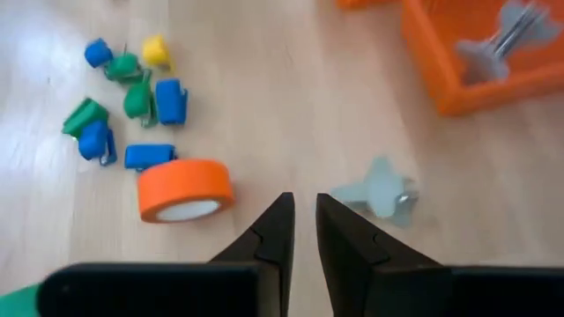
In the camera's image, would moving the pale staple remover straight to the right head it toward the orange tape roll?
No.

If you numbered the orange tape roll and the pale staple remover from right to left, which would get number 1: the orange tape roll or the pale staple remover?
The pale staple remover.

